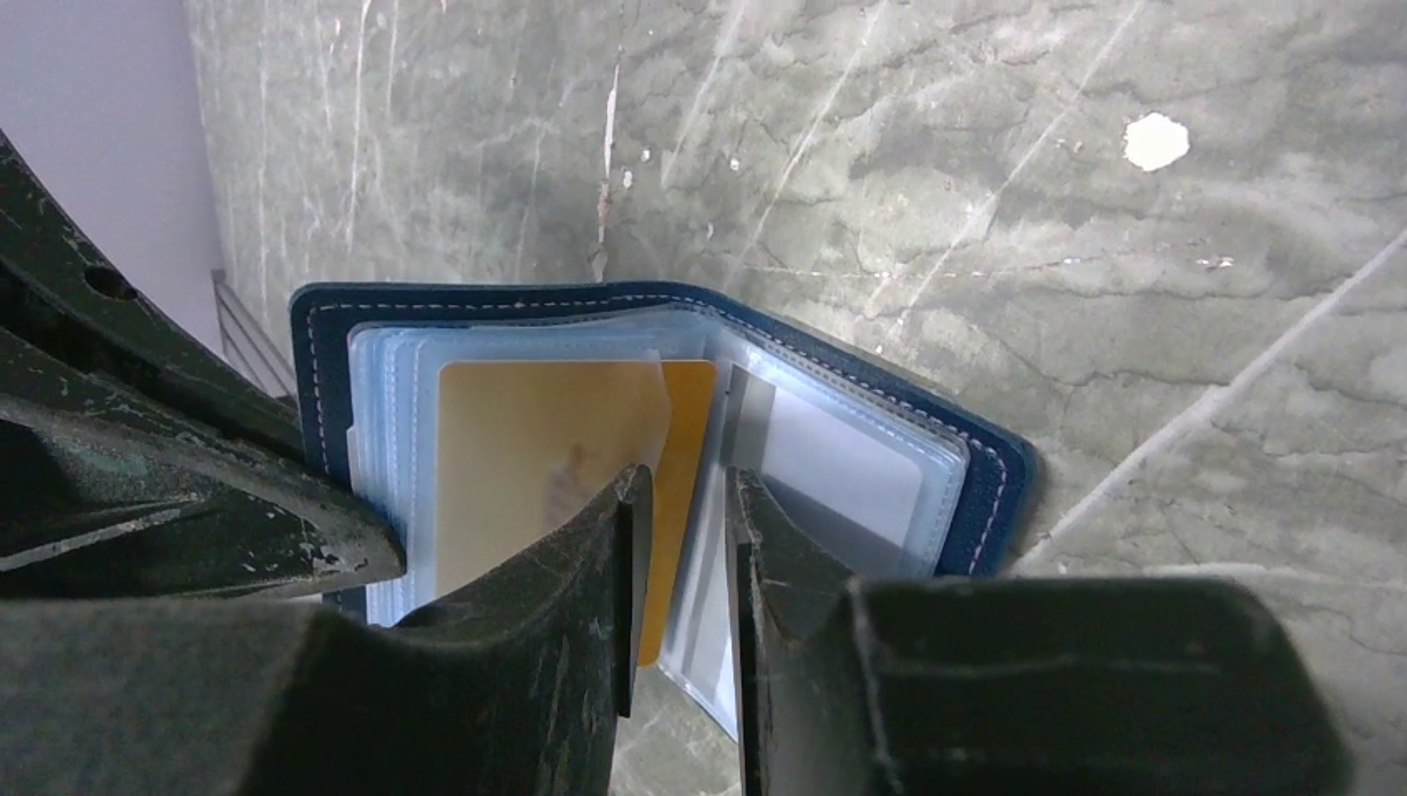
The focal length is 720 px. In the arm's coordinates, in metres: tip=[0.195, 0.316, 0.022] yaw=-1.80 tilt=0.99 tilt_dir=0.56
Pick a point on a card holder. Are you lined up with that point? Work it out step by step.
Card holder: at (891, 471)
Where the gripper would land if it went straight down: (745, 466)
Gap right in the image ~ 0.040 m
Gap up in the image ~ 0.011 m
Image right, in the arm's axes = (cos(yaw), sin(yaw)) = (cos(-1.80), sin(-1.80)) = (-0.227, -0.974)
Image up, in the arm's axes = (-sin(yaw), cos(yaw)) = (0.974, -0.227)
Move = gap right * image right + gap up * image up = 0.040 * (-0.227, -0.974) + 0.011 * (0.974, -0.227) = (0.002, -0.041) m
New position = tip + move = (0.195, 0.316) + (0.002, -0.041) = (0.197, 0.275) m
Length of the move = sqrt(0.002**2 + (-0.041)**2) = 0.041 m
Lined up (within 0.02 m)? 0.041 >= 0.02, so no
